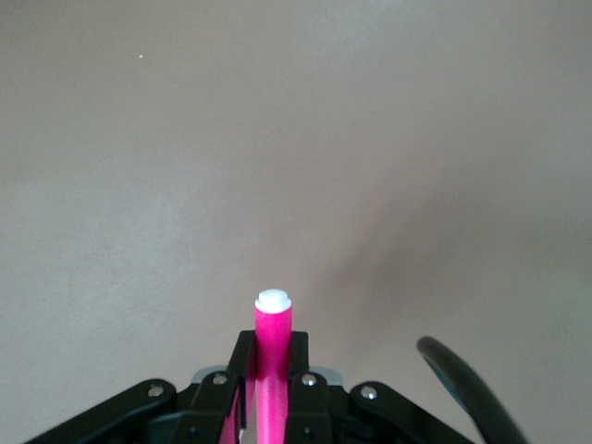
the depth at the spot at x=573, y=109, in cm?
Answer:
approximately 42.8 cm
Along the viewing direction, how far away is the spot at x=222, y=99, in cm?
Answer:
approximately 39.8 cm
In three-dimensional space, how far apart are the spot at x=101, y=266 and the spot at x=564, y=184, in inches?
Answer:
approximately 21.4 in
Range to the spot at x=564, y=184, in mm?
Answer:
approximately 425 mm
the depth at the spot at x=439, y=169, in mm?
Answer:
approximately 415 mm
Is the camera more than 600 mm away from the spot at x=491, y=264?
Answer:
no
